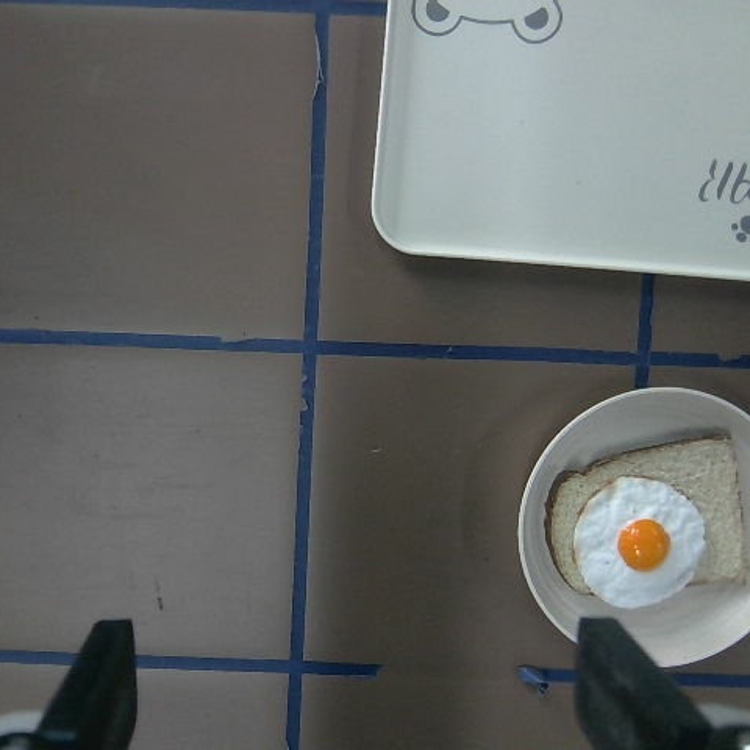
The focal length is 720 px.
Q: If you cut the photo in half but wanted to keep the part of the plate at [686, 628], which half would you keep, left or right?
A: Right
Q: Imagine wiping the image blank with a sideways stroke beginning at the left border. Does the fried egg at [638, 532] vanish ahead of the centre point?
A: No
Q: If the image is split into two equal columns numbered 0 and 1 from the left, which holds the plate at [686, 628], column 0 or column 1?
A: Column 1
